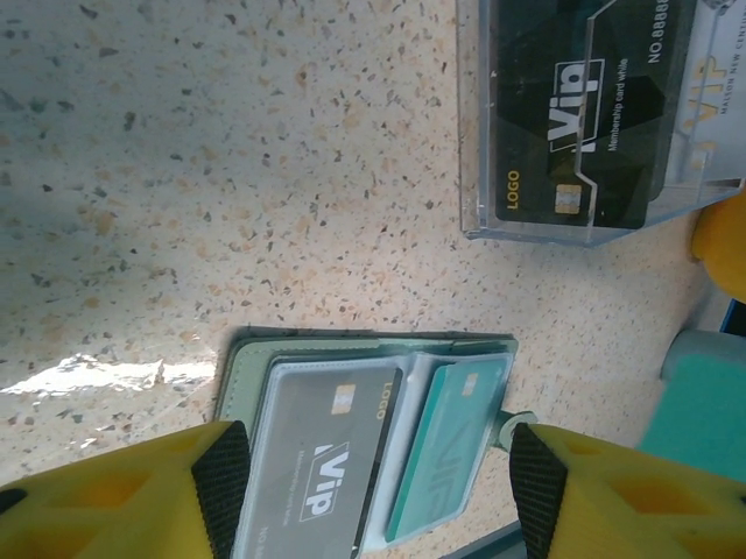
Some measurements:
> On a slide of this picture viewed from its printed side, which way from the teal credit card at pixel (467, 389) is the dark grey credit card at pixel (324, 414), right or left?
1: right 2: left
2
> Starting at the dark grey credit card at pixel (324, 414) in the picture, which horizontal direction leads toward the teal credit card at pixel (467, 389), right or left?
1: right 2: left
1
